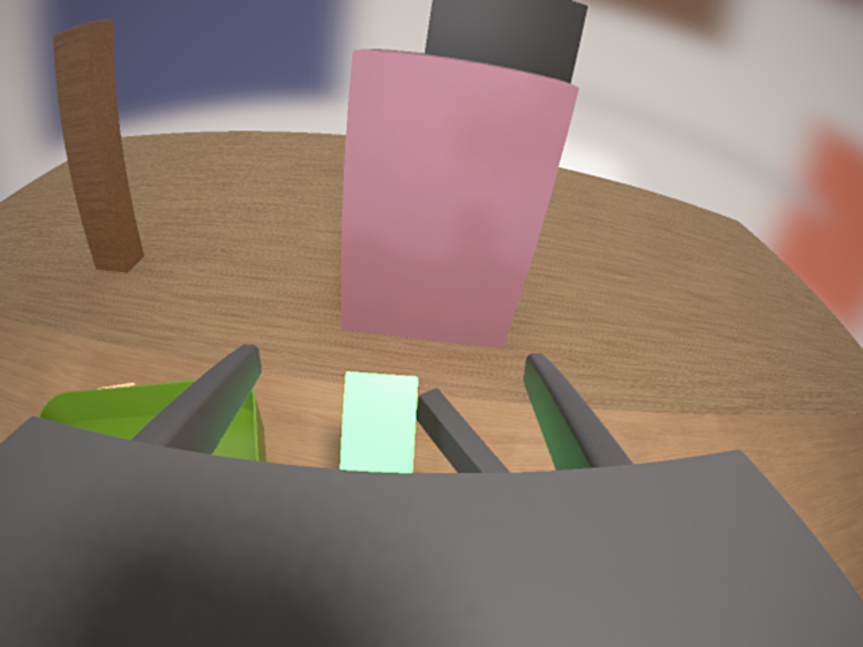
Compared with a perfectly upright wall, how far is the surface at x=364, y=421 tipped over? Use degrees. 50
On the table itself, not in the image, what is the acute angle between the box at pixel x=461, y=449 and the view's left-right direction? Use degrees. 56
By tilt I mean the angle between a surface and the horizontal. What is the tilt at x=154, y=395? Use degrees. 90
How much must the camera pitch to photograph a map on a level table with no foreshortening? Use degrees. 51
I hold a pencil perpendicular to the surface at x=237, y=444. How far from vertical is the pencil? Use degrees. 0
